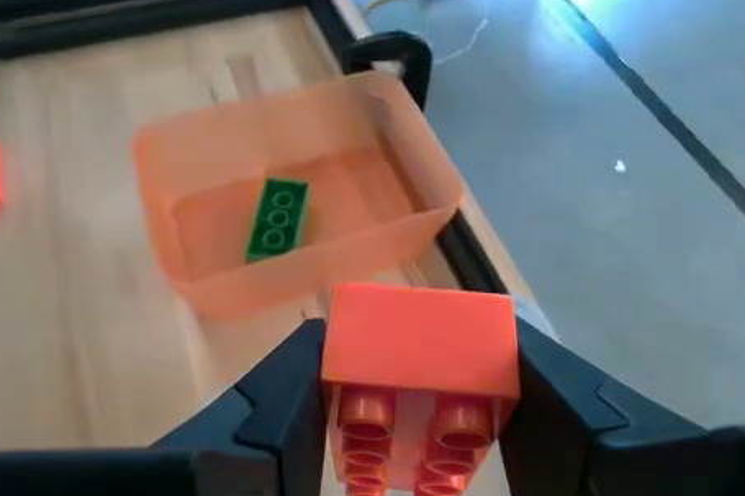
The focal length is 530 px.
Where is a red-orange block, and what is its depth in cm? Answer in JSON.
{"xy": [416, 382], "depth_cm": 8.3}
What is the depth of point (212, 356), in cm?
32.7
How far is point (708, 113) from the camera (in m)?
1.74
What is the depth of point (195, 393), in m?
0.32
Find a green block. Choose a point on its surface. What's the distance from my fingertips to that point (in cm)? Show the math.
Where the fingertips would meet: at (404, 337), depth ≈ 10.9 cm
Green block: at (280, 220), depth ≈ 36.2 cm
Ahead = object depth - fingertip depth = 36.2 - 10.9 = 25.3 cm
Right of the fingertips ≈ -6.0 cm
Down from the fingertips ≈ -3.7 cm
Straight-line distance = √(ahead² + right² + down²) = √(25.3² + (-6.0)² + (-3.7)²) = 26.3 cm
